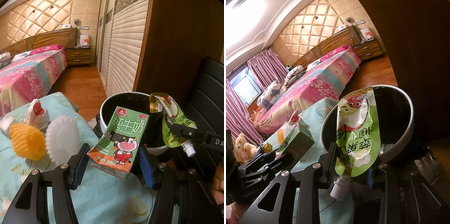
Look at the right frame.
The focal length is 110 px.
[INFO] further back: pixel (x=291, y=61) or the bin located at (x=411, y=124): Pixel (x=291, y=61)
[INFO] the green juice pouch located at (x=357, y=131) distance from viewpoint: 11 cm
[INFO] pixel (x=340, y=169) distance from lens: 10 cm
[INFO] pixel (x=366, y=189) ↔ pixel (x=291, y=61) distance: 330 cm
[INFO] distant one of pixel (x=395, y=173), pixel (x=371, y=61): Pixel (x=371, y=61)
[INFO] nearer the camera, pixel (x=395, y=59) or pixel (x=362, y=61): Pixel (x=395, y=59)
